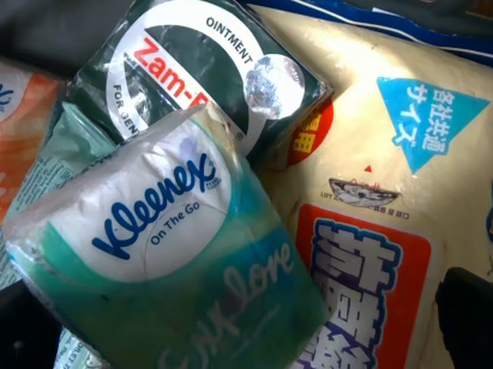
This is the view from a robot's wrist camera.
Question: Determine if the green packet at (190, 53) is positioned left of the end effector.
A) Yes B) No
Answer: A) Yes

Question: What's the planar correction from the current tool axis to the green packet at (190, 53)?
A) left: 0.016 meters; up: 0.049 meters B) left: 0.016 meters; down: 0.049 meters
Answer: A) left: 0.016 meters; up: 0.049 meters

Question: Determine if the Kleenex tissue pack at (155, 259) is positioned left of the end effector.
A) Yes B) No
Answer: A) Yes

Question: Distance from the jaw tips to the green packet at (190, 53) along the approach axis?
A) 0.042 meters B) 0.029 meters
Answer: A) 0.042 meters

